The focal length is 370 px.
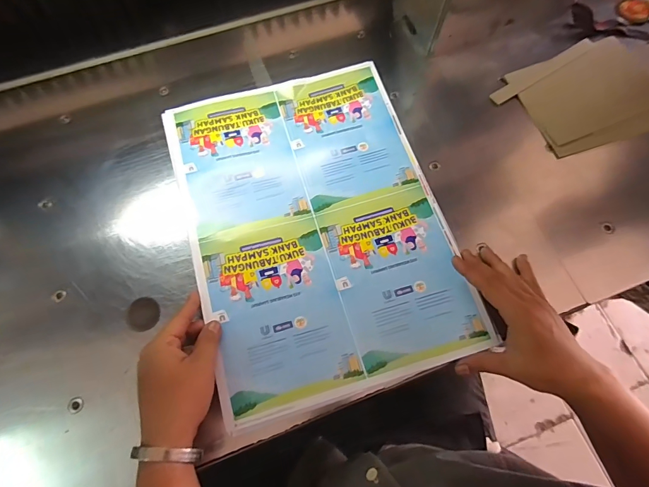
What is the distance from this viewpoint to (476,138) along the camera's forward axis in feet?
3.43

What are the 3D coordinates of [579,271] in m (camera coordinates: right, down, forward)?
(0.707, 0.079, 1.043)

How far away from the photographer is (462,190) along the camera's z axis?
1.16 m

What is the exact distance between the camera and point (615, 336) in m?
1.20

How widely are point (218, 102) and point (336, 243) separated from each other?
277 mm

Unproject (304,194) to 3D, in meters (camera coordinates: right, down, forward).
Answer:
(-0.028, -0.067, 0.509)

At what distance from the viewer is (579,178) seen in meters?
0.93

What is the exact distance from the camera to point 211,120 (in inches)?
21.14

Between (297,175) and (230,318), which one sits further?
(297,175)

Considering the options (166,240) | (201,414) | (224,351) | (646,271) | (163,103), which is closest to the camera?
(201,414)

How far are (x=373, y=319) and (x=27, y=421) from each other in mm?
509

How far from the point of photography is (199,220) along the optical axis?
0.48m

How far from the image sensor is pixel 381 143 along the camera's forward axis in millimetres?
538

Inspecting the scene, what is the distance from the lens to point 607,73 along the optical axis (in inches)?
24.49

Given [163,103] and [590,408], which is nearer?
[590,408]

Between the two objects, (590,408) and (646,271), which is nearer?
(590,408)

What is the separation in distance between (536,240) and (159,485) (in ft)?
3.67

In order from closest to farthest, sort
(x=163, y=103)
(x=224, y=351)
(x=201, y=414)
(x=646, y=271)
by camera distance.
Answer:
(x=201, y=414) → (x=224, y=351) → (x=163, y=103) → (x=646, y=271)

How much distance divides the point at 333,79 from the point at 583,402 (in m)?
0.52

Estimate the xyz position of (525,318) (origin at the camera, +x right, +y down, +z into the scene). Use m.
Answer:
(0.215, 0.080, 0.401)

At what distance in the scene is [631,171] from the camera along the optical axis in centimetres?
82.0

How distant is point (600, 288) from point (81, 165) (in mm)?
1206

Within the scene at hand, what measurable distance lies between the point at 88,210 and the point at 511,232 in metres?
1.09
